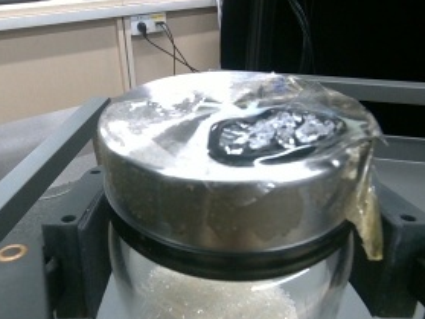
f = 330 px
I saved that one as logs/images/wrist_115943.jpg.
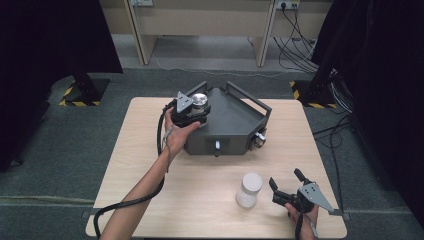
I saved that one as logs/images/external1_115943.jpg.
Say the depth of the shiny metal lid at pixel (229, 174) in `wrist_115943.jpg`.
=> Approx. 2.3 in
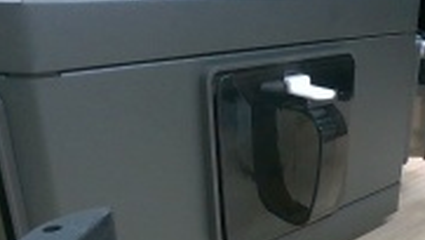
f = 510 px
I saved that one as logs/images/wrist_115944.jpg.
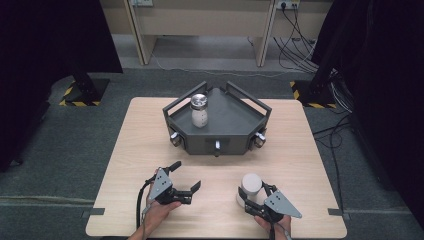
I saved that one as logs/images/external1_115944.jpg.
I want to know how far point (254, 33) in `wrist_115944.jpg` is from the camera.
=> Approx. 8.3 in
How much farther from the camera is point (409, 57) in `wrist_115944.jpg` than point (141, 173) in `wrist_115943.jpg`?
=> 8.5 in
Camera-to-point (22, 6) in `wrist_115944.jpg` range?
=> Approx. 6.3 in
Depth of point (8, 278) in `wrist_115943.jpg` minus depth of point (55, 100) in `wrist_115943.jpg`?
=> Approx. -58.9 in
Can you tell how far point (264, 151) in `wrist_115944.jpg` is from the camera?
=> Approx. 8.6 in
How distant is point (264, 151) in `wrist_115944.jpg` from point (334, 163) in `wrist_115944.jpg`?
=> Approx. 1.2 in
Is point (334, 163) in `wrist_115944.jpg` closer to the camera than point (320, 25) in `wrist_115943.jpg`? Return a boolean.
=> True
